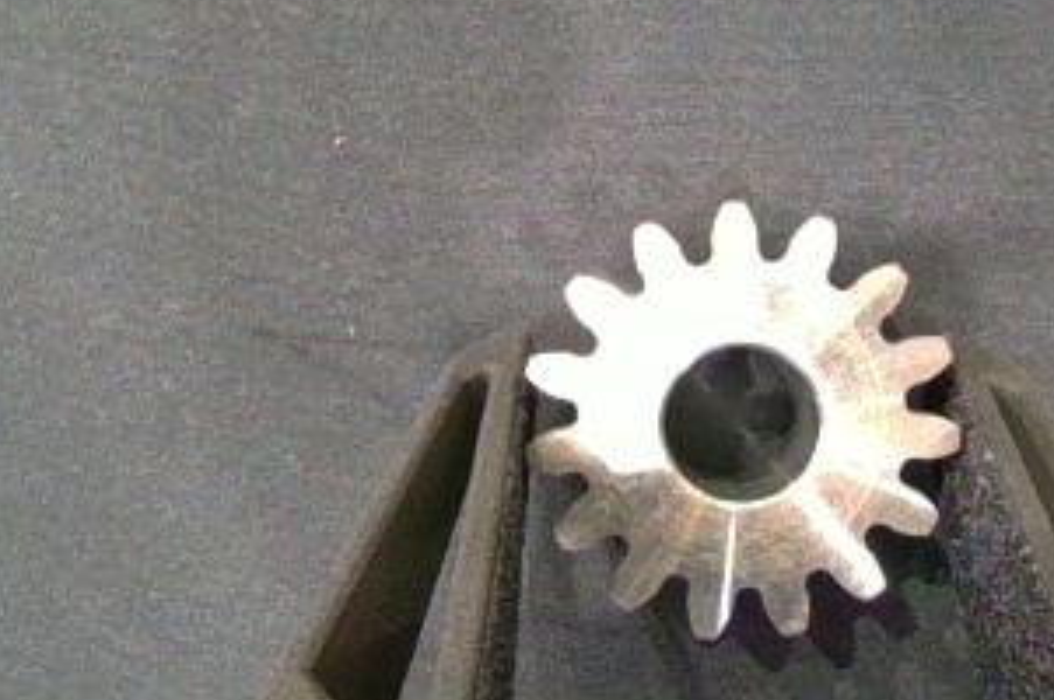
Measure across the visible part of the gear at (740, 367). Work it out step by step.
Real size ≈ 3.9 cm
Endpoints: (733, 204), (750, 589)
Size in the image = √((750 - 733)² + (589 - 204)²) = 385 px
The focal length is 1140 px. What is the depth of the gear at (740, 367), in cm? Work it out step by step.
Depth = focal length × real size / size in the image = 1140 × 3.9 / 385 = 11.5 cm
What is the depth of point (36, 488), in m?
0.13
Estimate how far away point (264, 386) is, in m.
0.13
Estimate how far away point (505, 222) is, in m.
0.13
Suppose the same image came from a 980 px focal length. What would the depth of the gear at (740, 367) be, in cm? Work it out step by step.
Depth = focal length × real size / size in the image = 980 × 3.9 / 385 = 9.9 cm
